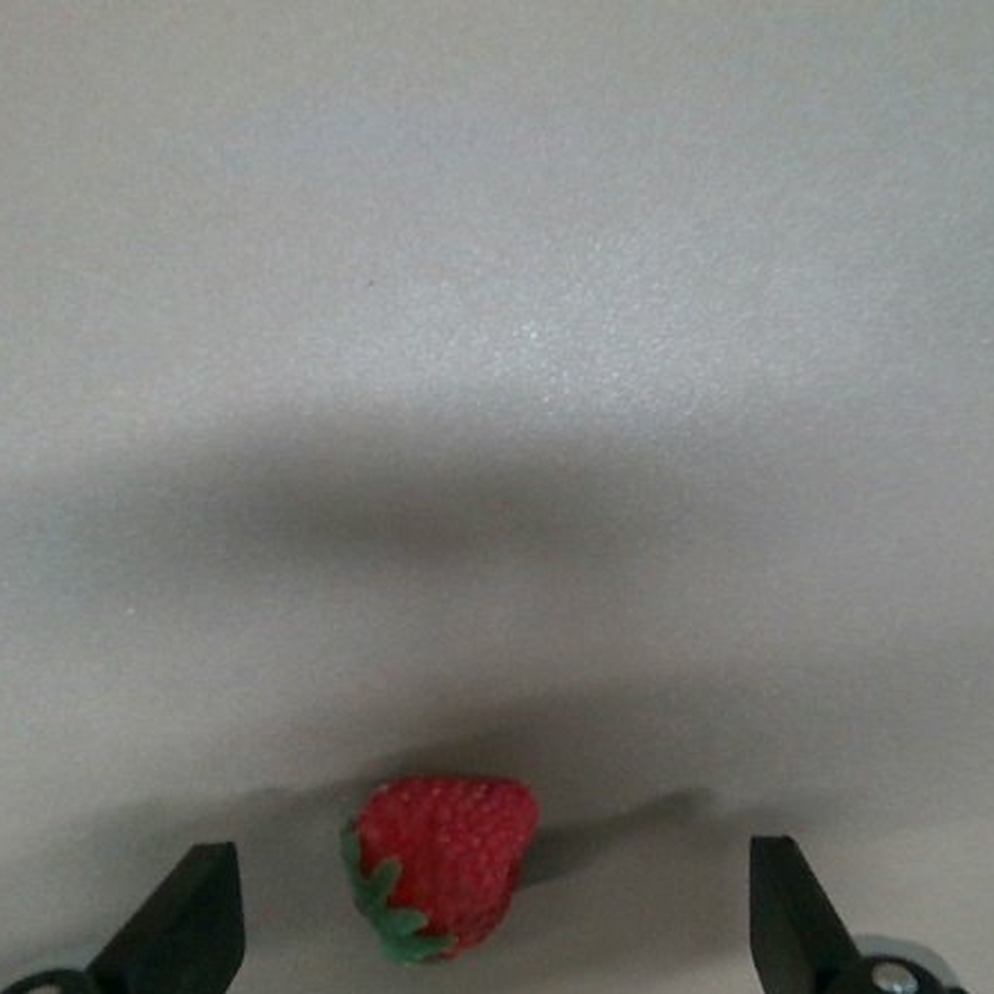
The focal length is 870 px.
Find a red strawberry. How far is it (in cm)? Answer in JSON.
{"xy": [437, 845], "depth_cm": 15.3}
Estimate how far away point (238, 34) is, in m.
0.15
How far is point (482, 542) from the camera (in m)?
0.16
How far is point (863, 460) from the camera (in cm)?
16.3
